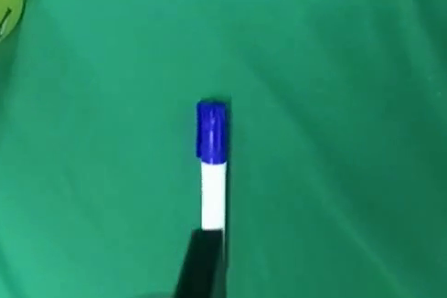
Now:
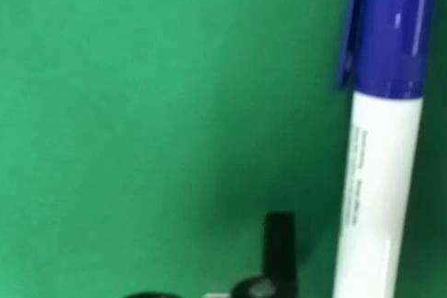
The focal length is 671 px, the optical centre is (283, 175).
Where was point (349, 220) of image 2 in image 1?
[204, 197]
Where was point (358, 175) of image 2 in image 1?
[205, 181]
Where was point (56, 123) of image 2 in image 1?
[98, 158]
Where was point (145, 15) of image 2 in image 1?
[128, 122]
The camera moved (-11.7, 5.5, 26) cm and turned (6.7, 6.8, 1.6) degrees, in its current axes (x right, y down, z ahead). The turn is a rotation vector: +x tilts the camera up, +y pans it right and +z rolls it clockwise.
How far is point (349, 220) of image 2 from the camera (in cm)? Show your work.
Same point in image 1: (204, 197)
Lens distortion: small
Without the rotation = (204, 197) rotated by (-6.7, -6.8, -1.6) degrees = (122, 281)
Parallax in x = 122 − 349 = -227 px
Pixels from centre = 122 − 283 = -161 px
Depth = (focal length × move right − pixels from centre × move ahead) / parallax = (671 × (-11.7) − (-161) × 26) / (-227) = (-7850.7 − (-4186)) / (-227) = -3664.7 / (-227) = 16.1 cm
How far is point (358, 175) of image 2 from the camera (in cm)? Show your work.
Same point in image 1: (205, 181)
Lens distortion: small
Without the rotation = (205, 181) rotated by (-6.7, -6.8, -1.6) degrees = (123, 264)
Parallax in x = 123 − 358 = -235 px
Pixels from centre = 123 − 283 = -160 px
Depth = (focal length × move right − pixels from centre × move ahead) / parallax = (671 × (-11.7) − (-160) × 26) / (-235) = (-7850.7 − (-4160)) / (-235) = -3690.7 / (-235) = 15.7 cm
